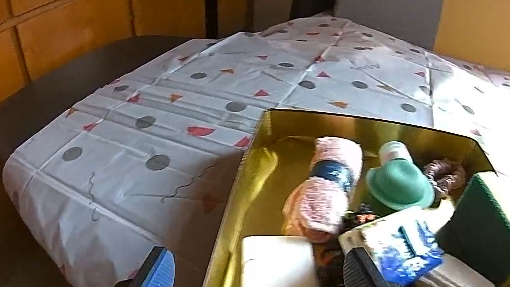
Relative to where the pink towel @ (x=313, y=210) is in the frame, is the gold box @ (x=274, y=165) up or down? -> Up.
Does the pink towel @ (x=313, y=210) come in wider than 0.08 m? (Y/N) -> N.
To place the green hat @ (x=399, y=185) at the gold box @ (x=274, y=165), which direction across the image would it travel, left or right? -> Left.
To end up at the green hat @ (x=399, y=185), should the pink towel @ (x=313, y=210) be nudged left or right? -> Right.
